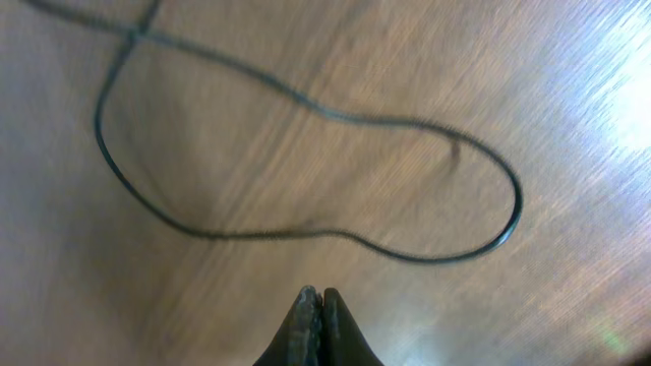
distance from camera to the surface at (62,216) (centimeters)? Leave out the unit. 34.3
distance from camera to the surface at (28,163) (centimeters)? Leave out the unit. 33.2
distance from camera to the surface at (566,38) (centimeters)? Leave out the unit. 19.3
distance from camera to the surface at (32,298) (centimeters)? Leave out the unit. 40.1
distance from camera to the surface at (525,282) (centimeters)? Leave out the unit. 24.5
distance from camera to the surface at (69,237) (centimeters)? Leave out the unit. 35.1
